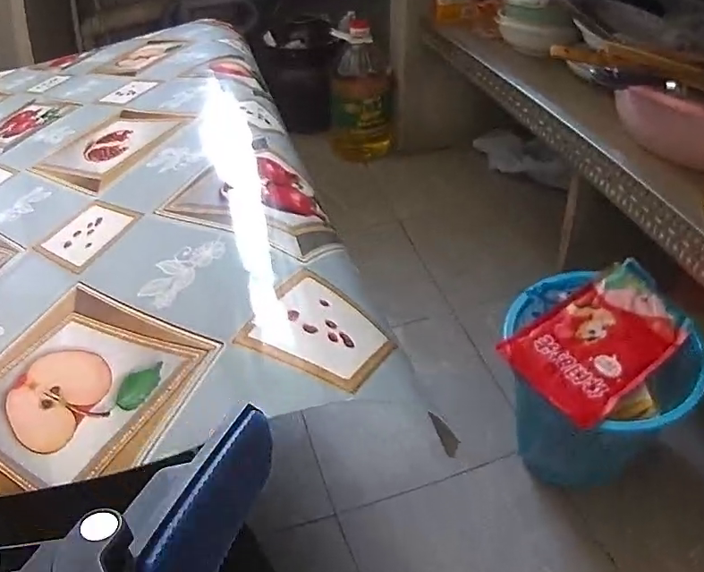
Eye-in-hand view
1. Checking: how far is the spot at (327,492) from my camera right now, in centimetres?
71.0 cm
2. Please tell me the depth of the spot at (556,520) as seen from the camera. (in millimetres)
633 mm
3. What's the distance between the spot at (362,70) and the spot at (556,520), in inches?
40.4 in
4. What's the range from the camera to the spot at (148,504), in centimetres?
8.6 cm
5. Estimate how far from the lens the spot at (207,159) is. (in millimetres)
412 mm
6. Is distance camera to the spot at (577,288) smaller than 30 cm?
no
